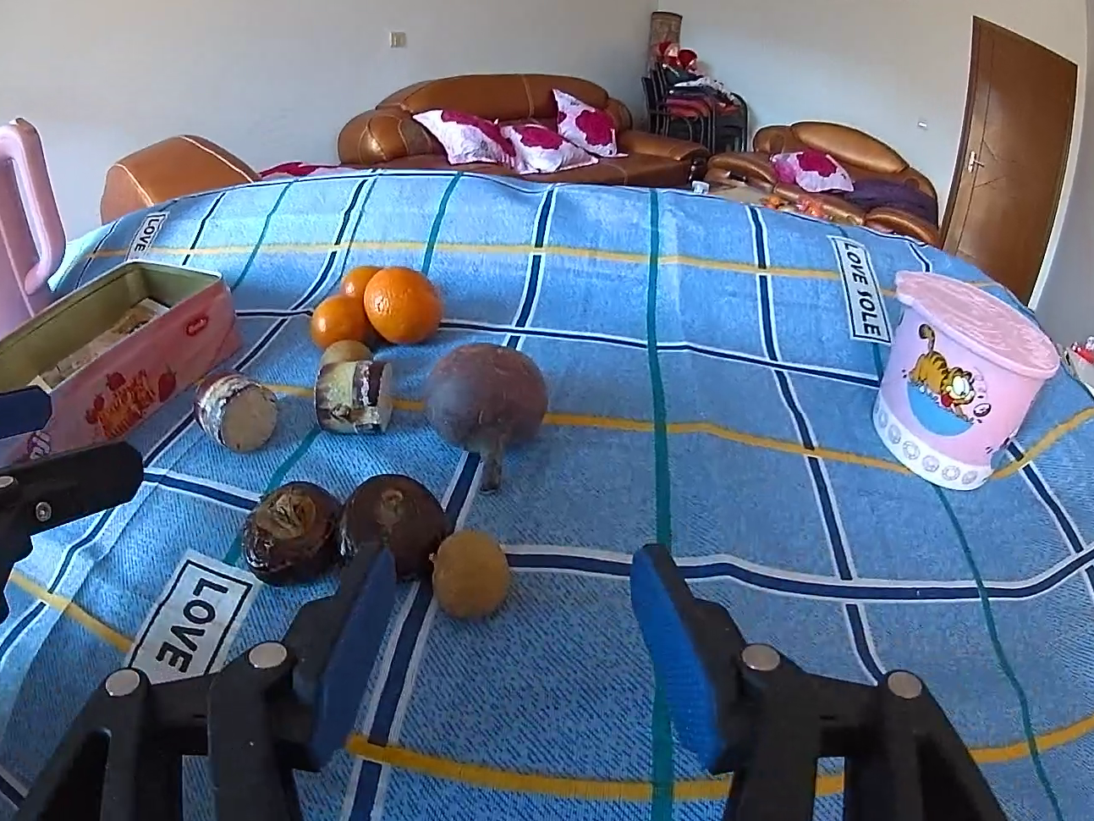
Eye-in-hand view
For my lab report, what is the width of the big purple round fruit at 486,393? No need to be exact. 46 millimetres
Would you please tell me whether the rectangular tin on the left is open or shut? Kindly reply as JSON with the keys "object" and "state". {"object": "rectangular tin", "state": "open"}
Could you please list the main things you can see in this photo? I can see fruit and vegetable-like items, a rectangular tin, a pink container and a gripper at a table with a blue checked cloth, with brown sofas, cushions, stacked chairs and a door behind.
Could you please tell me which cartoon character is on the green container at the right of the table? The container at the right is actually pink rather than green, and it shows an orange cartoon cat that looks like Garfield.
